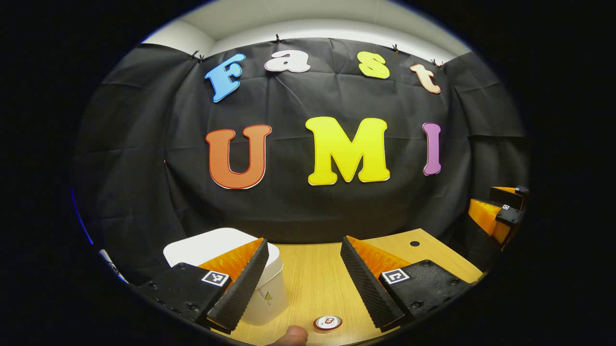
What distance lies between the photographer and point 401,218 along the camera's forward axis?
60.7cm

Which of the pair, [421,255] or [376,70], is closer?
[421,255]

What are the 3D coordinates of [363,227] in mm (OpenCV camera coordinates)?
(251, 250, 613)

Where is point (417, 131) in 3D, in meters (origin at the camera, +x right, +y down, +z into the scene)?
(0.537, -0.252, 0.577)

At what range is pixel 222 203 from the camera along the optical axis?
1.875 feet

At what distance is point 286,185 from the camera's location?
579 mm

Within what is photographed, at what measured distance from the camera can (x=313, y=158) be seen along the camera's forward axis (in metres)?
0.581

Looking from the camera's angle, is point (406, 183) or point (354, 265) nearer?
point (354, 265)

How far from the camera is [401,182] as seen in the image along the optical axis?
0.588 meters

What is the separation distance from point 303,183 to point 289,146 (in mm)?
172

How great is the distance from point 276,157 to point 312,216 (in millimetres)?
293

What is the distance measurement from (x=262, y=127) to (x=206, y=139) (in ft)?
0.885

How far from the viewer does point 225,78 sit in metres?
0.560

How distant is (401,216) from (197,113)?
1.138 metres

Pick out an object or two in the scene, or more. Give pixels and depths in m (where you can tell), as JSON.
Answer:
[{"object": "white bin", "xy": [262, 284], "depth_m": 0.184}, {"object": "wooden desk", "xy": [313, 269], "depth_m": 0.472}, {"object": "pop can", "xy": [327, 323]}]

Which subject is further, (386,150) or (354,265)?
(386,150)

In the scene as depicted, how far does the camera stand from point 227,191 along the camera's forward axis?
1.867 feet

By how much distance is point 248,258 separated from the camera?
105 mm
